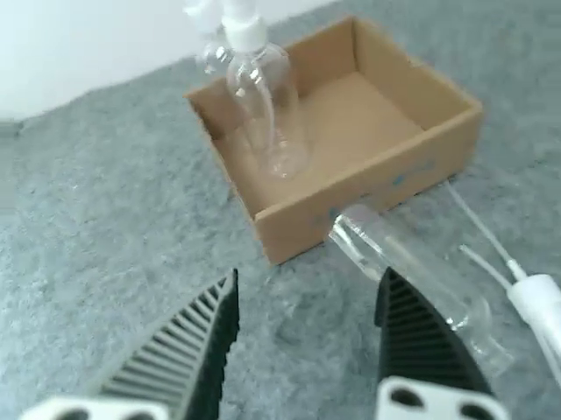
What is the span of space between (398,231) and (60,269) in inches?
10.07

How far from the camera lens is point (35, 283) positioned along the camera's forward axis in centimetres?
30.6

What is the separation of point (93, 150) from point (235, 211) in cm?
18.6

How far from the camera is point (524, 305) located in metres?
0.211

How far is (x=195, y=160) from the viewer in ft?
1.154

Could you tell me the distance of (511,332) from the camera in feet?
0.694

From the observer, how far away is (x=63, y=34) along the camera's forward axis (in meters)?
0.410

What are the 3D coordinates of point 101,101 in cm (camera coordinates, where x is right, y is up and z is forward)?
(-20.2, 12.5, 44.8)

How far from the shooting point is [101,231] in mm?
324

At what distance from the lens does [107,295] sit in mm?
284

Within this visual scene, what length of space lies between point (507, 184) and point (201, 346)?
0.253 metres

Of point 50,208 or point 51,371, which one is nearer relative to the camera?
point 51,371

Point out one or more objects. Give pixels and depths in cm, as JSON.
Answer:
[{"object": "cardboard box", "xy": [390, 167], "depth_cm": 23.7}, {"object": "open-necked bottle", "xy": [413, 263], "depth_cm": 24.8}]

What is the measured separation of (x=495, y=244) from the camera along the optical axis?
245mm

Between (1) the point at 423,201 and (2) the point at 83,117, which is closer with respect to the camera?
(1) the point at 423,201

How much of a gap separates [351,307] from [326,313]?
0.015m

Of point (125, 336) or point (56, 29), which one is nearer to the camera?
point (125, 336)

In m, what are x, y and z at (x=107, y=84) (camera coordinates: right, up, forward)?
(-0.200, 0.148, 0.461)
